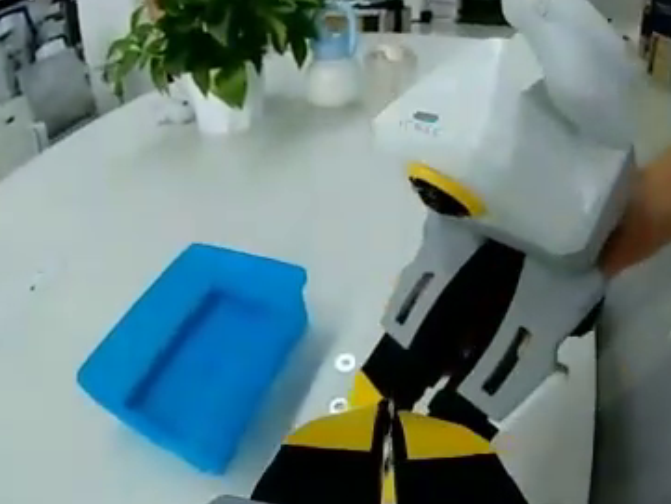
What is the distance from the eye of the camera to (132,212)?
50.5 centimetres

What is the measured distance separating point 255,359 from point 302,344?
6.4 cm

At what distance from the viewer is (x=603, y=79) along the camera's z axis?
0.075m

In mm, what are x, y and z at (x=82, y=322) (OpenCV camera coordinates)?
(-270, 79, 349)

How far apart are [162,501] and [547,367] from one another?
256mm

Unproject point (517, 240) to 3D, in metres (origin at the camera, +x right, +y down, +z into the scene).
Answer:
(0.053, -0.003, 0.106)

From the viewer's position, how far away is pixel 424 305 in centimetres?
16.3

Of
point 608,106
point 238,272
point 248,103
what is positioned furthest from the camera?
point 248,103

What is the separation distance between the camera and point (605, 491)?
0.583ft

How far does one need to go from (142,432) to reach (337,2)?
71.7 cm

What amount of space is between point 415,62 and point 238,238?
37.4cm

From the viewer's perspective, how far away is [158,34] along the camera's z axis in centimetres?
54.1

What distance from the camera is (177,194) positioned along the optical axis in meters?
0.530

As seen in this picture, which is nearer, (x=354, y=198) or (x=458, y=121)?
(x=458, y=121)

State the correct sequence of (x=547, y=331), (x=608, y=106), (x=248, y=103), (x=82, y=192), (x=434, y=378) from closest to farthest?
1. (x=608, y=106)
2. (x=547, y=331)
3. (x=434, y=378)
4. (x=82, y=192)
5. (x=248, y=103)

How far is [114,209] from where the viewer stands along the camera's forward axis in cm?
52.1

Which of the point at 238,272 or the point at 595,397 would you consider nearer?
the point at 595,397

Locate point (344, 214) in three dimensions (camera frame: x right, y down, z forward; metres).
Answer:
(0.011, -0.043, 0.450)

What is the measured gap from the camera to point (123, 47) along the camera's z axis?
54.8cm

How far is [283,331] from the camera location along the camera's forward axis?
0.291 meters

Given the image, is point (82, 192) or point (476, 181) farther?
point (82, 192)

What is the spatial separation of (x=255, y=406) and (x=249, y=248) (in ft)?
0.645

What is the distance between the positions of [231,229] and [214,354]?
0.179 m
